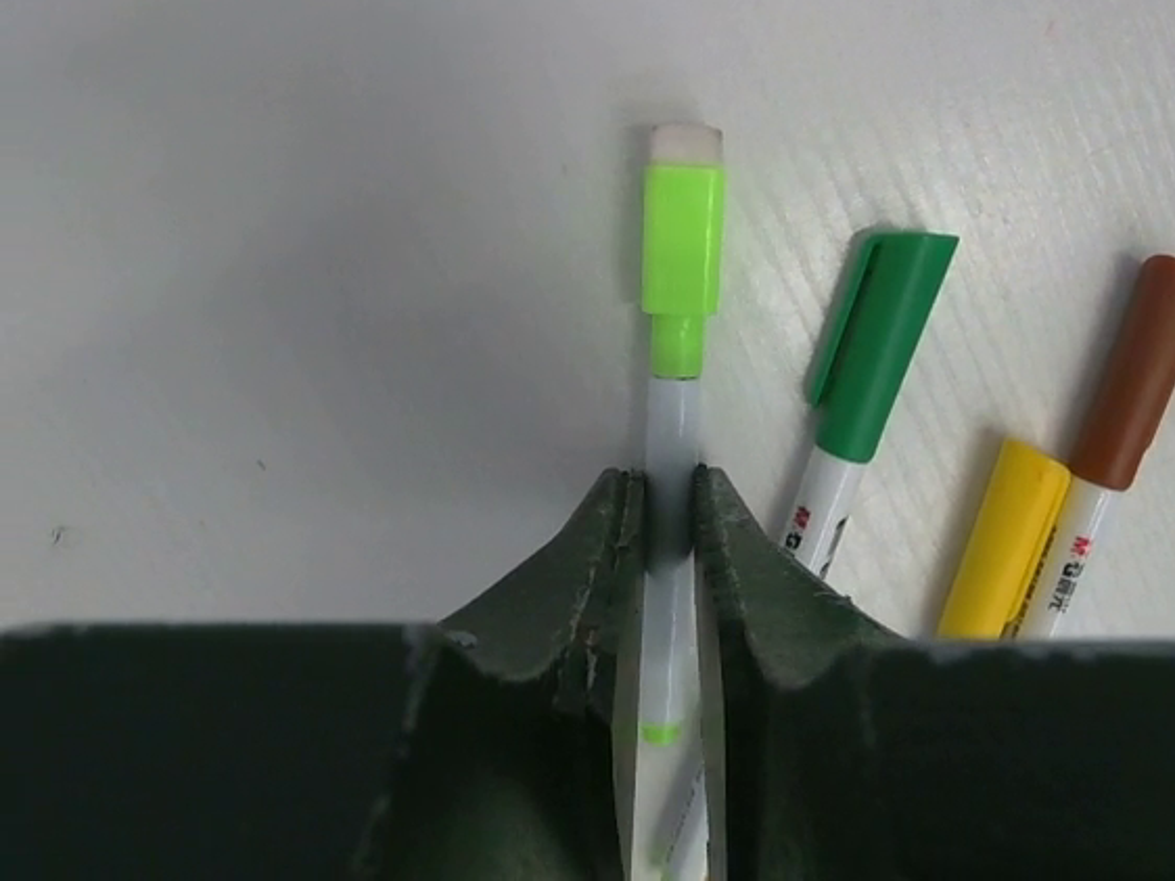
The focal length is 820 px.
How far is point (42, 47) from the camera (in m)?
0.13
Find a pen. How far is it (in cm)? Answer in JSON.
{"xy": [1173, 289], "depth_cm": 13.8}
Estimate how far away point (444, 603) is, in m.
0.15
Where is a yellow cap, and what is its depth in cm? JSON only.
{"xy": [1029, 482], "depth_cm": 14.4}
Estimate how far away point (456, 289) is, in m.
0.14
